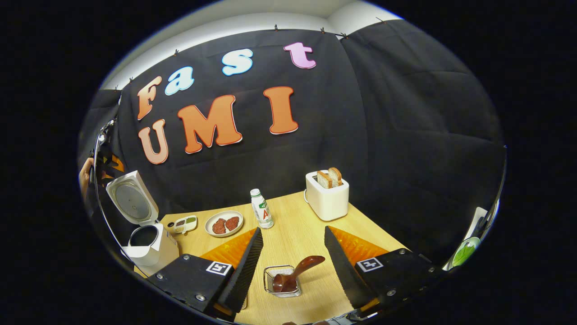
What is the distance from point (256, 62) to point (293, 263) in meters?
1.092

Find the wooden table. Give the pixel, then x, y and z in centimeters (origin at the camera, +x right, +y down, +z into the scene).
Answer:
(297,243), at (2.8, 31.2, 43.6)

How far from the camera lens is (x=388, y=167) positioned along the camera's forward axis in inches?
27.88

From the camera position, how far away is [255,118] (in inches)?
29.02

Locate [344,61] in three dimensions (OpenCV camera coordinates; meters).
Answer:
(0.381, -0.822, 0.700)

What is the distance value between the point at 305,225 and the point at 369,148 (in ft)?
2.203

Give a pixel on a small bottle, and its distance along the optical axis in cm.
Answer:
[261, 214], 52.4 cm

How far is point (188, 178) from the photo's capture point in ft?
2.443

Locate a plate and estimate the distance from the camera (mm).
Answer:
[224, 223], 591 mm

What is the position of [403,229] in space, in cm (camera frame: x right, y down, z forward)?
(71.3, 46.0, 60.2)

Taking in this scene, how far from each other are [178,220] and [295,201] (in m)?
0.745

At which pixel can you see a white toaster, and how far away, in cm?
(327, 198), 48.4 cm

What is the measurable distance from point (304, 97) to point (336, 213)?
2.327 ft

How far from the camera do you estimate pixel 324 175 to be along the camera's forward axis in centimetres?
53.9

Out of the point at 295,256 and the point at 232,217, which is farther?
the point at 232,217

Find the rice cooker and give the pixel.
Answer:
(151, 246)

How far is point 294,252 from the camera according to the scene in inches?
15.65

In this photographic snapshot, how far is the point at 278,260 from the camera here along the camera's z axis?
36.9 centimetres

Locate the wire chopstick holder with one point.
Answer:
[270, 285]

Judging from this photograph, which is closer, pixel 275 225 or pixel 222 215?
pixel 275 225

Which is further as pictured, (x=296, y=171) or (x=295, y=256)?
(x=296, y=171)

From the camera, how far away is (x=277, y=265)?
1.133 ft

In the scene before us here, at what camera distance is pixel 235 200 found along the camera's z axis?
0.850 m
